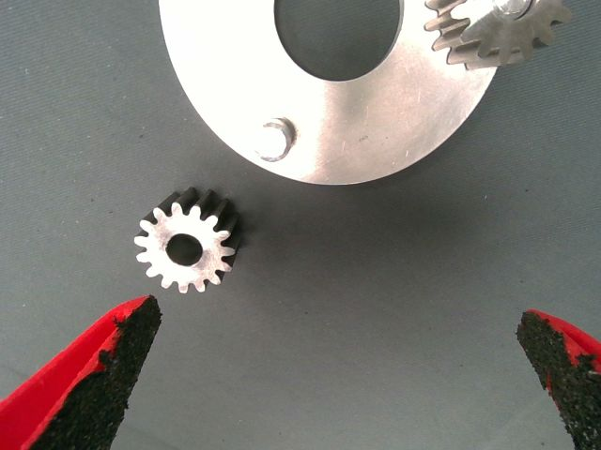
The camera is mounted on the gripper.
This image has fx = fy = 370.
Since the gear won't move, the round silver disc must go to the left in the image to meet it.
The answer for where the round silver disc is vertically in the image relative to the gear is up.
